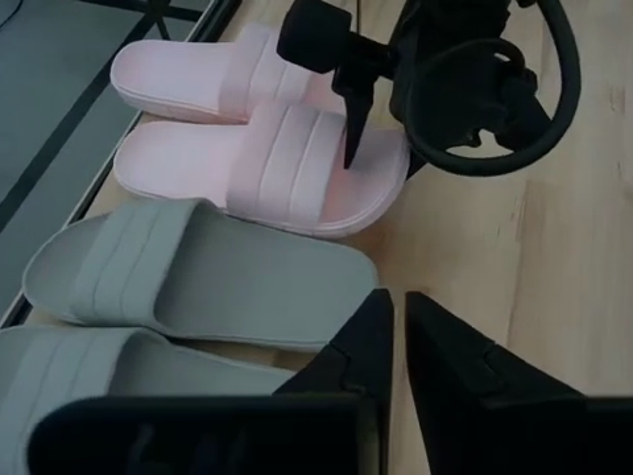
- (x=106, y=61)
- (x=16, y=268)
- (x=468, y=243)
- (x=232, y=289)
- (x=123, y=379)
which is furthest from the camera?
(x=106, y=61)

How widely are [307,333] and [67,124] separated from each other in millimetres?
1741

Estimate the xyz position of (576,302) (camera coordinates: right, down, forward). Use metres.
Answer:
(0.226, 0.057, 0.348)

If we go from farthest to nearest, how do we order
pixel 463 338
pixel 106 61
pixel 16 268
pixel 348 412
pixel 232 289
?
pixel 106 61
pixel 16 268
pixel 232 289
pixel 463 338
pixel 348 412

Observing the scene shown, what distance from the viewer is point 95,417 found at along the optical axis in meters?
0.036

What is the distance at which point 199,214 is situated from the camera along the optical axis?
317 mm

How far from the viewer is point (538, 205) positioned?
0.394m

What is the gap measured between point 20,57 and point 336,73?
83.16 inches

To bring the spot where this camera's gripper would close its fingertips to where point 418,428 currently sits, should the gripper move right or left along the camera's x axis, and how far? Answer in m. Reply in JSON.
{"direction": "right", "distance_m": 0.058}

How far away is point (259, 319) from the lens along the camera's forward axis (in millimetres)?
302

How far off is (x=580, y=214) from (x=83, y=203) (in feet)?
1.548

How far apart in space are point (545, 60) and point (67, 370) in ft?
1.801

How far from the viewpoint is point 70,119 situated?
5.573ft

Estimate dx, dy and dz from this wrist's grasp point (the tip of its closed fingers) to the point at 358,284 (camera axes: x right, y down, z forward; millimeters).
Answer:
(9, 13, 194)

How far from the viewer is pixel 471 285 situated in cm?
36.7

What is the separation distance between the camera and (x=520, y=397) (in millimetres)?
55

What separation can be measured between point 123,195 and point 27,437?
19.9 centimetres

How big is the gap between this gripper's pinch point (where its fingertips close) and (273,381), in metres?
0.193

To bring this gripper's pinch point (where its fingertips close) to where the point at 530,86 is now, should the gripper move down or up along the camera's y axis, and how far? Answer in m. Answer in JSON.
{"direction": "up", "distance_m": 0.107}

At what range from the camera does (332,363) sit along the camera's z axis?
0.068 metres

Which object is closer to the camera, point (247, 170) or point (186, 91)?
point (247, 170)

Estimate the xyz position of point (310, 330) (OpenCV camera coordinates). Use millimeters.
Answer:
(-3, 63, 291)

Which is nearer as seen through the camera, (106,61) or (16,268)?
(16,268)

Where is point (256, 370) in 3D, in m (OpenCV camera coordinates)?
(-0.039, 0.087, 0.285)

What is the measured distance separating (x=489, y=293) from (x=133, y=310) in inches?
10.98

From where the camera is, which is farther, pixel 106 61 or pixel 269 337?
pixel 106 61

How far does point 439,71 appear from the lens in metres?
0.230
